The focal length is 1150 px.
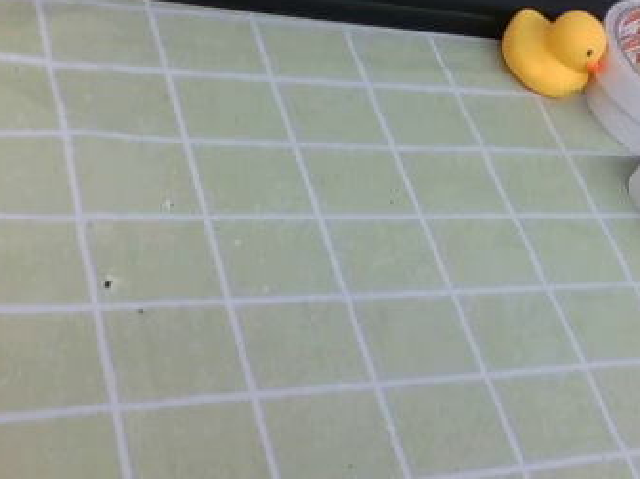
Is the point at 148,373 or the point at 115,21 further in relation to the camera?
the point at 115,21

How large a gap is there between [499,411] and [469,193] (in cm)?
11.5

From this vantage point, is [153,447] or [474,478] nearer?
[153,447]

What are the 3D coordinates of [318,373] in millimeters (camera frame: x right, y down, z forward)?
(-1, 49, 425)

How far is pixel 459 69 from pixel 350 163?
0.107 meters

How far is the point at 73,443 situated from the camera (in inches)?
14.84

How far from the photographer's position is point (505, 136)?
55.4 centimetres

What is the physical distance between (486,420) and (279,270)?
0.321 ft

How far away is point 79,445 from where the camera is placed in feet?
1.236

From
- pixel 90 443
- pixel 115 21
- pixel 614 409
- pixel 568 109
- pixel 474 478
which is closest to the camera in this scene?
pixel 90 443

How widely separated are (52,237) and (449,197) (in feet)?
0.579

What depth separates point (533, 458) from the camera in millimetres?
433

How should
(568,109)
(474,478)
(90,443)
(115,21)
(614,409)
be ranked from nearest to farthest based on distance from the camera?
1. (90,443)
2. (474,478)
3. (614,409)
4. (115,21)
5. (568,109)

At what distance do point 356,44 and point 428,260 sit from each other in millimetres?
134

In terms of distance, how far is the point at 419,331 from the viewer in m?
0.455

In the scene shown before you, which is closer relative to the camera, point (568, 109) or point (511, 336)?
point (511, 336)

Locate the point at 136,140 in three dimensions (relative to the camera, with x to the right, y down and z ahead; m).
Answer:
(-0.073, -0.040, 0.469)

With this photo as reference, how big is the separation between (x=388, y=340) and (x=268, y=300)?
0.160 feet

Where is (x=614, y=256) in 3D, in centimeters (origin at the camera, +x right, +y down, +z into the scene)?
(13.6, 0.8, 52.5)

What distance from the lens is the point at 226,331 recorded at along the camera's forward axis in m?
0.424

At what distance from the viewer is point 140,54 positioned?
0.503 metres

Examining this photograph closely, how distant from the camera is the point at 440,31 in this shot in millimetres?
590

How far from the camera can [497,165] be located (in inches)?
21.20
